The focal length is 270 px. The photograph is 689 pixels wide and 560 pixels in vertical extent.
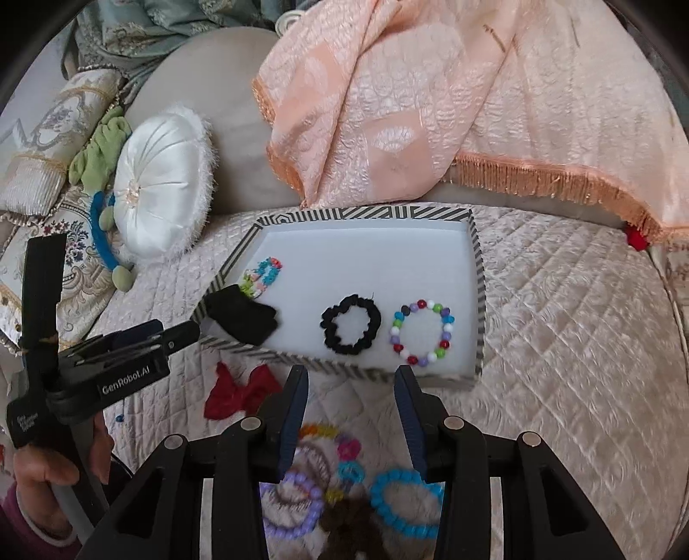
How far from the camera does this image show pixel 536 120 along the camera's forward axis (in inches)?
8.65

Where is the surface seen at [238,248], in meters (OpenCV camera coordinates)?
(-0.164, -0.087, 0.376)

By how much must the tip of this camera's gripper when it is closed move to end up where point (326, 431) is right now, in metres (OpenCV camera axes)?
(-0.019, 0.072, 0.083)

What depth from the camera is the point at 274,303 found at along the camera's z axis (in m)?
0.326

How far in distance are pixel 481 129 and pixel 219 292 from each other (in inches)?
16.33

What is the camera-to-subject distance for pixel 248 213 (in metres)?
0.580

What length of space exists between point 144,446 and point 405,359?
0.340 meters

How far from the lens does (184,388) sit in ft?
0.911

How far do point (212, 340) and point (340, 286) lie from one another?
0.165 meters

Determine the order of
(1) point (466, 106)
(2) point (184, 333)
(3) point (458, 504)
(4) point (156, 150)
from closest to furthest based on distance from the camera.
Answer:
(3) point (458, 504) → (2) point (184, 333) → (1) point (466, 106) → (4) point (156, 150)

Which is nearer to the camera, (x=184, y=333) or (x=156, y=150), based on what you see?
(x=184, y=333)

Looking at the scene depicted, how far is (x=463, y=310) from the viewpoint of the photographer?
0.837 ft

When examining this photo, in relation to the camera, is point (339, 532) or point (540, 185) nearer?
point (339, 532)

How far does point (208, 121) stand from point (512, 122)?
1.869ft

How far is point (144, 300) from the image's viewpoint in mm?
437

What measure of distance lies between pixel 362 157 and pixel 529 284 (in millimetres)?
301

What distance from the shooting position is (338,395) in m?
0.237

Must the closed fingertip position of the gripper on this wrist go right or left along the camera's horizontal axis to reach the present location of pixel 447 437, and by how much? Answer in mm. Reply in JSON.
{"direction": "right", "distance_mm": 29}

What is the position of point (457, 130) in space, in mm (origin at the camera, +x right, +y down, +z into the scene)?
(147, -232, 275)

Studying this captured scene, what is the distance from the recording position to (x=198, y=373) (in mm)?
289

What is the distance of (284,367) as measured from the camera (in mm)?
268

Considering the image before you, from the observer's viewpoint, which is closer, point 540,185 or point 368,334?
point 368,334

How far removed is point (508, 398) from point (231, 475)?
223 millimetres

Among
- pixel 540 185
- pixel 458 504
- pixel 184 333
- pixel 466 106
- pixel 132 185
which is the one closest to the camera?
pixel 458 504

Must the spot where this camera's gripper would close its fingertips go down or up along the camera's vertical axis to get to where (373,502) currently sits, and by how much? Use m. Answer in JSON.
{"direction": "down", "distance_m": 0.112}

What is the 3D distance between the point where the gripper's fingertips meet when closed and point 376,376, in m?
0.095

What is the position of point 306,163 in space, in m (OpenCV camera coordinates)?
(-0.069, -0.243, 0.405)
